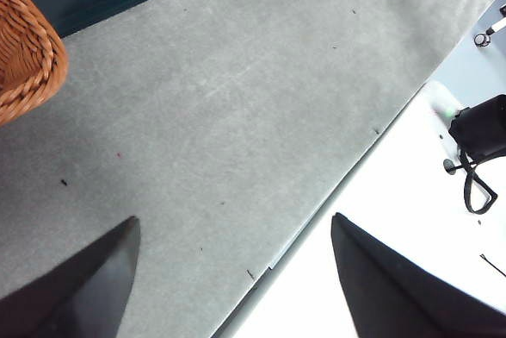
Q1. Please give the three-axis offset from the jaws to the wicker basket at (11, 61).
(1) right: 15.2 cm; up: 2.3 cm; forward: 15.7 cm (2) right: 15.2 cm; down: 2.3 cm; forward: 15.7 cm (3) left: 15.2 cm; down: 2.3 cm; forward: 15.7 cm (4) left: 15.2 cm; up: 2.3 cm; forward: 15.7 cm
A1. 4

